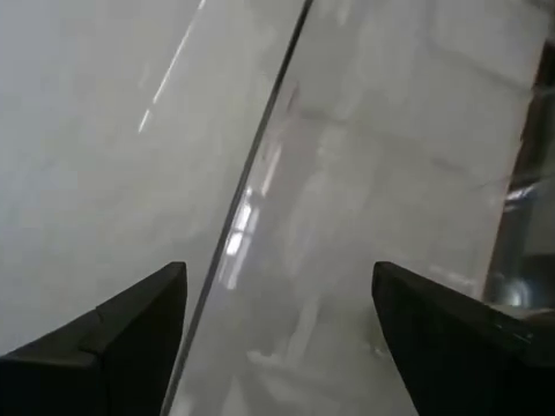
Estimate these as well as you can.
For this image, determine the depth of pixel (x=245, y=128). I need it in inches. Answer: 8.5 in
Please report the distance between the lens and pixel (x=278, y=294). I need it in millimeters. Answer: 208 mm
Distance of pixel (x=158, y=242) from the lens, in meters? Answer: 0.196 m
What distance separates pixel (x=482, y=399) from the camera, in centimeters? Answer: 6.6 cm
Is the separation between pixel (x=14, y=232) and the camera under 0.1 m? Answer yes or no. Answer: no
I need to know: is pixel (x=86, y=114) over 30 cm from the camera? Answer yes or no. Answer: no
